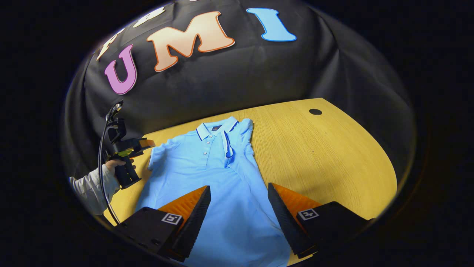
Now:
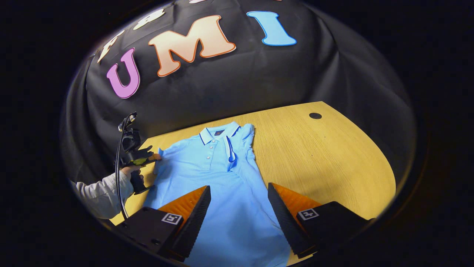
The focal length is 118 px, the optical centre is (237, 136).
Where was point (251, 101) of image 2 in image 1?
[249, 96]
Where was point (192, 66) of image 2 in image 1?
[189, 61]
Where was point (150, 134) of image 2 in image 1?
[147, 130]
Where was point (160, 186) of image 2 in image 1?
[155, 184]
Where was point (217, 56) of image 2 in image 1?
[215, 51]
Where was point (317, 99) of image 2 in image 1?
[317, 96]
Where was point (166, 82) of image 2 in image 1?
[163, 77]
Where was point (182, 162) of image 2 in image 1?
[178, 158]
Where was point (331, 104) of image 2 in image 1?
[332, 100]
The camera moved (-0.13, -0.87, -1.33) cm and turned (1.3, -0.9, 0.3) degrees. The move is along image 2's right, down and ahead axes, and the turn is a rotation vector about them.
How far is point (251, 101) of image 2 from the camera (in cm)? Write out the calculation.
In image 1: (249, 96)
Lens distortion: too large to triangulate
Estimated depth: about 51.3 cm
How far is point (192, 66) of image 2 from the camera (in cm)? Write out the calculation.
In image 1: (189, 61)
Lens distortion: too large to triangulate
Estimated depth: about 38.0 cm
